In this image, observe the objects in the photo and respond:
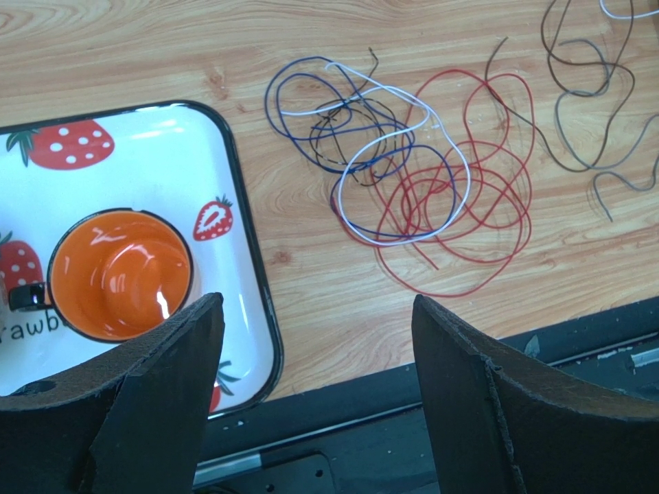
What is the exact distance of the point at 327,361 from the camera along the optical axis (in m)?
0.382

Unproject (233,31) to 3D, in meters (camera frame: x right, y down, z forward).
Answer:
(-0.091, -0.203, 0.417)

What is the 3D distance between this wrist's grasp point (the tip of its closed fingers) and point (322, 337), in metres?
0.243

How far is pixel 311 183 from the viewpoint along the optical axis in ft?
1.332

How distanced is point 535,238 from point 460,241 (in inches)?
3.13

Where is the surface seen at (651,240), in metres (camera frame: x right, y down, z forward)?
(0.329, -0.007, 0.460)

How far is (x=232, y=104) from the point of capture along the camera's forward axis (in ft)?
1.329

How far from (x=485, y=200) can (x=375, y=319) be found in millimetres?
160

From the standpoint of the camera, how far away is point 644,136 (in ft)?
1.576

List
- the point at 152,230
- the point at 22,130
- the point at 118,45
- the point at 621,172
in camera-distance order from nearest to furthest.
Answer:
the point at 152,230 < the point at 22,130 < the point at 118,45 < the point at 621,172

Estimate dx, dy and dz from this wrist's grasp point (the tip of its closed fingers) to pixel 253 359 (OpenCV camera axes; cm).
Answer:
(-5.9, 7.2, 21.6)

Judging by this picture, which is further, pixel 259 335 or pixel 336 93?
pixel 336 93

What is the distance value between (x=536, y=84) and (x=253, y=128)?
298mm

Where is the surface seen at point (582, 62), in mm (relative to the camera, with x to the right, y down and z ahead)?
(271, -199, 483)

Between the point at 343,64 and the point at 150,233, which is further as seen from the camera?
the point at 343,64

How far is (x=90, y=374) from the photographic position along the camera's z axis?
0.257ft

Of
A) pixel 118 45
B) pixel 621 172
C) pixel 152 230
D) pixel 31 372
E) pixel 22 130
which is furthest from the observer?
pixel 621 172

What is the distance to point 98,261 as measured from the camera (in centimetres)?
31.3

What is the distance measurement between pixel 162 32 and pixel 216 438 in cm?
36.3

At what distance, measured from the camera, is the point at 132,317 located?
1.136 feet

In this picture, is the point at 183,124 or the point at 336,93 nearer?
the point at 183,124

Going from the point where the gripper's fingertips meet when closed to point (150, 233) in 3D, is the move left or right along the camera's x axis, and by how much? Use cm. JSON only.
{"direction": "left", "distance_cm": 11.8}

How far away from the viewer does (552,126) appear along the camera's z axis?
1.516 feet

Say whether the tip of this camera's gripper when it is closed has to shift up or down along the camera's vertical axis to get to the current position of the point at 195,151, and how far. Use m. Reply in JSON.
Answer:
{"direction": "up", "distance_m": 0.103}

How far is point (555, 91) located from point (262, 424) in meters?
0.439

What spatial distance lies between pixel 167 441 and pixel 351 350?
30.4 centimetres

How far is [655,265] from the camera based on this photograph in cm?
45.6
